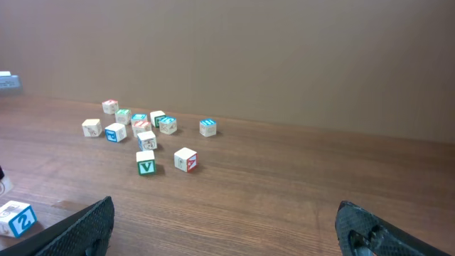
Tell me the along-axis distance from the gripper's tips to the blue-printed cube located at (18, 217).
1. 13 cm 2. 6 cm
1
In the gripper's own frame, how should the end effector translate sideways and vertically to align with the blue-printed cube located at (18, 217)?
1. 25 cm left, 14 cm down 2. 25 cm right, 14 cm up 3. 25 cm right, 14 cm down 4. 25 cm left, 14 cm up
1
